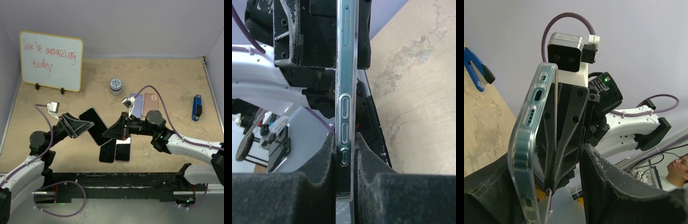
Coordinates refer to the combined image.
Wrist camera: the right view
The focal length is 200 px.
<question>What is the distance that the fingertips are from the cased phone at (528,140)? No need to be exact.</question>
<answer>around 6 centimetres</answer>
